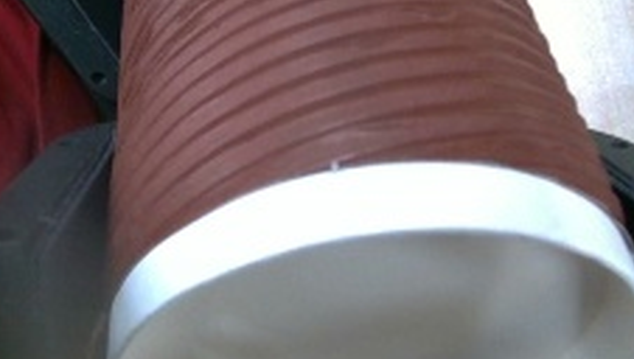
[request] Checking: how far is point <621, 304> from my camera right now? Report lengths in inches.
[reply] 2.6
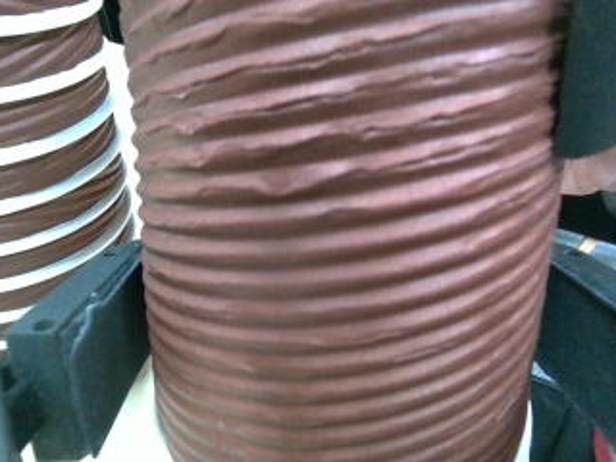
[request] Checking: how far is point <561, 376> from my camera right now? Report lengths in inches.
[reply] 3.1
